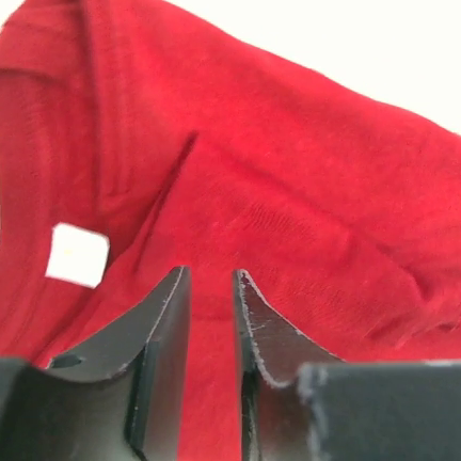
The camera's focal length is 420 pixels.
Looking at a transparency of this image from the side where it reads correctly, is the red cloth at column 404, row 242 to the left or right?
right

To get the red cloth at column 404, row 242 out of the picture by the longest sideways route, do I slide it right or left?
left

